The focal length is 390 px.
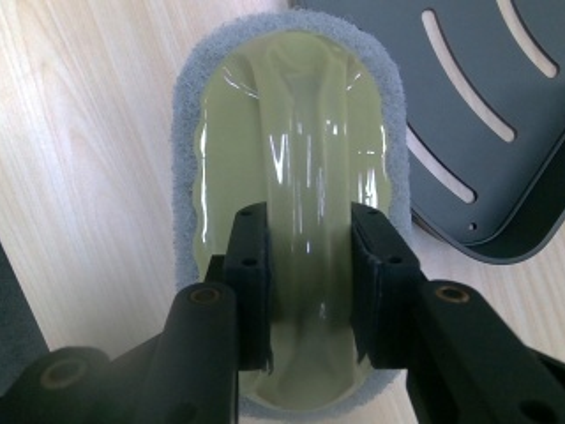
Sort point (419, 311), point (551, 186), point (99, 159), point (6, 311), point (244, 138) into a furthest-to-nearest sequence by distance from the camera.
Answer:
point (6, 311) > point (99, 159) > point (551, 186) > point (244, 138) > point (419, 311)

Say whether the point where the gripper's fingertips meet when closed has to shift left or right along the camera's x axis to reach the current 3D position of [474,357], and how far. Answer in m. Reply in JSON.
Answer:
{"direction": "right", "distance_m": 0.022}

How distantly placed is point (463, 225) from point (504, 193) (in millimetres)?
29

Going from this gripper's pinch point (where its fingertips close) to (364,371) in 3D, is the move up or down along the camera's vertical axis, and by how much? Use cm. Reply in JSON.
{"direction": "down", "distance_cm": 3.3}

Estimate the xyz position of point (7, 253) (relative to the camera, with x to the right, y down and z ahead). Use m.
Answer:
(-0.171, 0.026, 0.233)

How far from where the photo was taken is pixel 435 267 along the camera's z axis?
0.761ft

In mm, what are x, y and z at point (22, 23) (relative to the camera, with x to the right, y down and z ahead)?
(-151, -109, 216)

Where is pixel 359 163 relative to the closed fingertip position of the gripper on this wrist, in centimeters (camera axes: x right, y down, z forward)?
(1.8, -2.1, 0.7)

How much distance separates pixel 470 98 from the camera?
21.9cm

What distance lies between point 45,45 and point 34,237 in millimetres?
115

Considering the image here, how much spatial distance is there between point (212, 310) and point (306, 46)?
66mm

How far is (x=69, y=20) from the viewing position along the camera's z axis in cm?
21.6

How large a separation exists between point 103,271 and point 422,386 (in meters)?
0.213

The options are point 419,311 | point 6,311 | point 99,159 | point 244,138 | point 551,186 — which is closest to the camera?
point 419,311

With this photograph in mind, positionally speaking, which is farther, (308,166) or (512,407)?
(308,166)

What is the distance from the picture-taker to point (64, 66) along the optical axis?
21.9cm

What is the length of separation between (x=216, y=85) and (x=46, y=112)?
172 millimetres

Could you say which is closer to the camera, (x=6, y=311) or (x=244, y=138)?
(x=244, y=138)

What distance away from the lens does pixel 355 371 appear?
94mm

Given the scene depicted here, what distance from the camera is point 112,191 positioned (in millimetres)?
228

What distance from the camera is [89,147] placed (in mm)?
225

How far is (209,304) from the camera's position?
0.069 metres

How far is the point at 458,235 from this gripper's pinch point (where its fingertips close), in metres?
0.149

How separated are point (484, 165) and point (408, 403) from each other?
15.4cm

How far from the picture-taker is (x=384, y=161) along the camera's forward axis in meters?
0.126

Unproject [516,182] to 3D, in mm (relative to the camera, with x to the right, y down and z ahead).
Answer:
(134, -17, 223)

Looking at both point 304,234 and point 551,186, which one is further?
point 551,186
